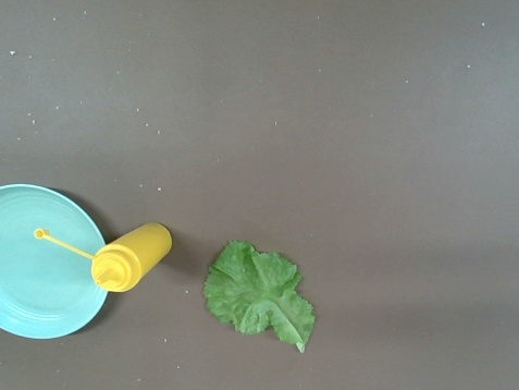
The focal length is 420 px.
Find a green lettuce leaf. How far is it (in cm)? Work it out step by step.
Pixel: (251, 294)
Opposite edges: (207, 273), (312, 313)
Size in pixels = √((312 - 207)² + (313 - 273)²) = 112 px
Physical size ≈ 14.6 cm
Depth = focal length × physical size / size in pixels = 420 × 14.6 / 112 = 54.8 cm
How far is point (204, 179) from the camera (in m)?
0.519
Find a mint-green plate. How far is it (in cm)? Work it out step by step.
Pixel: (34, 289)
Opposite edges: (25, 184), (31, 337)
Size in pixels = √((31 - 25)² + (337 - 184)²) = 153 px
Physical size ≈ 19.8 cm
Depth = focal length × physical size / size in pixels = 420 × 19.8 / 153 = 54.4 cm
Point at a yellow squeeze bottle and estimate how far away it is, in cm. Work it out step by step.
Pixel: (123, 261)
Opposite edges: (115, 240), (147, 271)
Size in pixels = √((147 - 115)² + (271 - 240)²) = 45 px
Physical size ≈ 4.4 cm
Depth = focal length × physical size / size in pixels = 420 × 4.4 / 45 = 41.1 cm
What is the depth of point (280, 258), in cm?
53.4
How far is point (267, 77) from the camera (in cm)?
49.1
